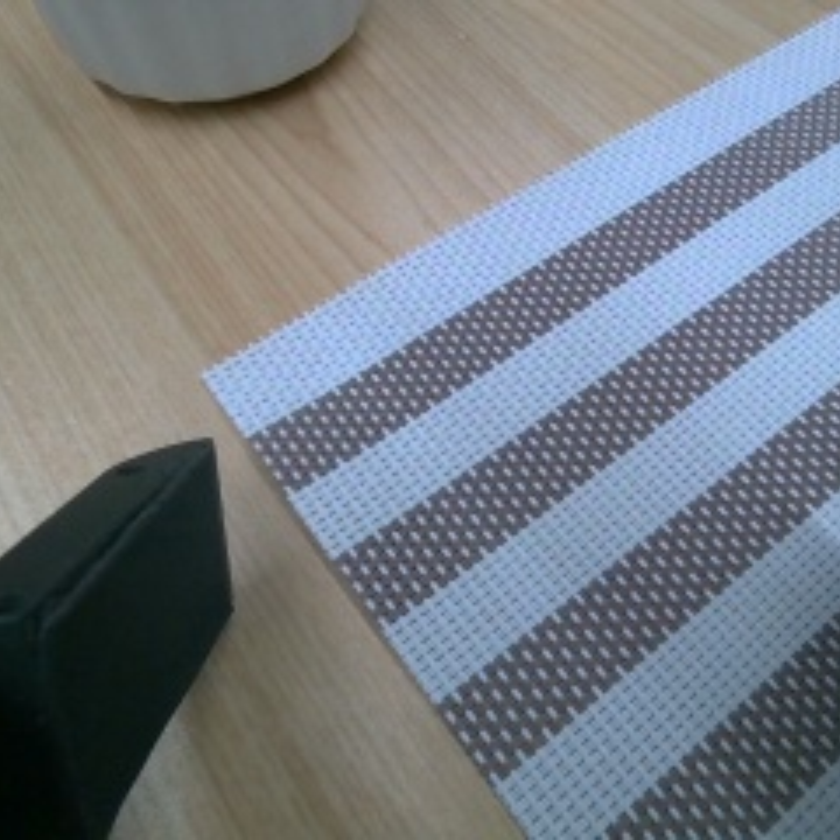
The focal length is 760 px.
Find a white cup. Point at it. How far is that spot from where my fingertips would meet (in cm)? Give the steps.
Where the fingertips would meet: pixel (545, 464), depth ≈ 11.2 cm
White cup: pixel (204, 40), depth ≈ 12.8 cm
Ahead = object depth − fingertip depth = 12.8 − 11.2 = 1.6 cm
Right of the fingertips ≈ -5.6 cm
Down from the fingertips ≈ -7.1 cm
Distance = √(ahead² + right² + down²) = √(1.6² + (-5.6)² + (-7.1)²) = 9.2 cm
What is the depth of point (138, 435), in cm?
11.0
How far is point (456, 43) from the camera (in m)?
0.15
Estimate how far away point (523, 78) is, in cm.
14.7
